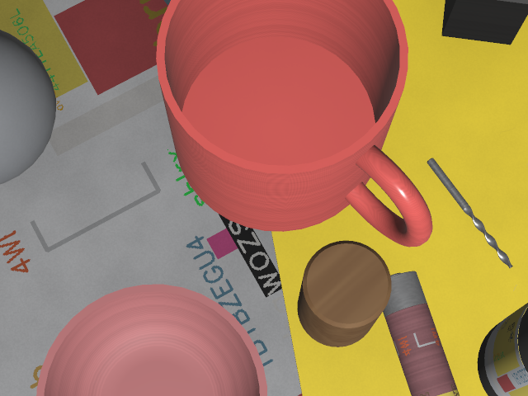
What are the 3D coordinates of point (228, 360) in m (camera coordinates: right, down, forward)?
(-0.014, 0.066, 0.446)

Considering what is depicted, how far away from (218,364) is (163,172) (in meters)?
0.088

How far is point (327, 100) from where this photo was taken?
1.576 feet

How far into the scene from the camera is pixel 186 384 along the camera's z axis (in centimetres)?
45.0

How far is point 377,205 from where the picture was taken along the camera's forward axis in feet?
1.462

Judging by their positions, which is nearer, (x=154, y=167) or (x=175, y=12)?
(x=175, y=12)

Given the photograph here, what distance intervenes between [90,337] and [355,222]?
0.399 feet

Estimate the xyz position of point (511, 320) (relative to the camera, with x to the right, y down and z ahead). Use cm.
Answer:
(9.2, 4.6, 40.9)

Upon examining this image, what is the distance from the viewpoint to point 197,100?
1.574ft

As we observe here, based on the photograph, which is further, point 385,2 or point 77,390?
point 77,390

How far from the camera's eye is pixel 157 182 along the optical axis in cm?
47.6

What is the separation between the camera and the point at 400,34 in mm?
398

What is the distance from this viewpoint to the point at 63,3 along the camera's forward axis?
49.8 cm

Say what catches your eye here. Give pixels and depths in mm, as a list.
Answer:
- battery (417, 339): 439 mm

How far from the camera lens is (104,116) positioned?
0.484m

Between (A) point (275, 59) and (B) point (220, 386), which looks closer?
(B) point (220, 386)

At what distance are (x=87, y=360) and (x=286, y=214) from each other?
3.94 inches

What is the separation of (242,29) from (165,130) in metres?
0.056
